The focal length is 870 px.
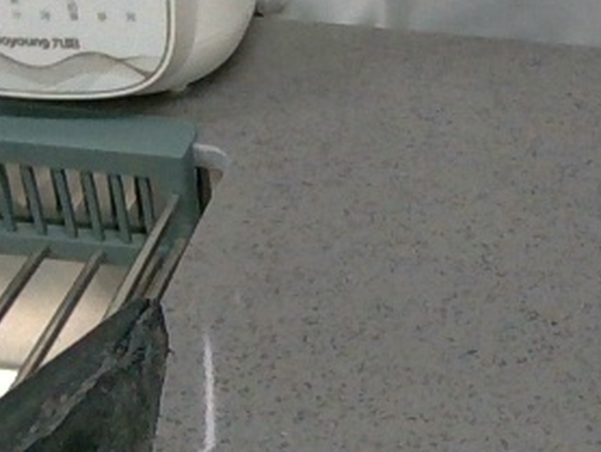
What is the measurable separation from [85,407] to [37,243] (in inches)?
19.95

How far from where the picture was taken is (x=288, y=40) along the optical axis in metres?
0.638

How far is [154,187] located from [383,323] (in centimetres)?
19.3

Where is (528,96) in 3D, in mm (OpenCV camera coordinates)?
(154, -88, 567)

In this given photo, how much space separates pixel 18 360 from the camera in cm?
49.3

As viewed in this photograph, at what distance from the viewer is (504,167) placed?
19.59 inches

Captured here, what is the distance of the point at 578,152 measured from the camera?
50.9 centimetres

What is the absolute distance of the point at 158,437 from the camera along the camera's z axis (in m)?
0.355

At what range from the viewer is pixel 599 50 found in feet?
2.036

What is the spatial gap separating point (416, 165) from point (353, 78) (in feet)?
0.372

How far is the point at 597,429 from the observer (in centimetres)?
34.5

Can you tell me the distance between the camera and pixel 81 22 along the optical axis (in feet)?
1.636

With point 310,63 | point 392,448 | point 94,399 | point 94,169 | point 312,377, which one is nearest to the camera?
point 94,399

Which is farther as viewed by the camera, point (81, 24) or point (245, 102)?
point (245, 102)

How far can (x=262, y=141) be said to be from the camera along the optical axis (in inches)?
20.76

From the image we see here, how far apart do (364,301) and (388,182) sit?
0.326 ft

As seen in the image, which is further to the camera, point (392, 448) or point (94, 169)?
point (94, 169)

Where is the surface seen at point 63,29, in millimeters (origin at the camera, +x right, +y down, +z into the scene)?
(-131, -111, 502)

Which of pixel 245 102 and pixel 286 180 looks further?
pixel 245 102

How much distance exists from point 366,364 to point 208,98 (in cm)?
25.3

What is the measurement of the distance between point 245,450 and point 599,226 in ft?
0.744

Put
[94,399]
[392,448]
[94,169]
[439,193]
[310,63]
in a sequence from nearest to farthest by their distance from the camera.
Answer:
[94,399] < [392,448] < [439,193] < [94,169] < [310,63]

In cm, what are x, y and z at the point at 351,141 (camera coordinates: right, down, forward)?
(3.1, -5.1, 52.5)
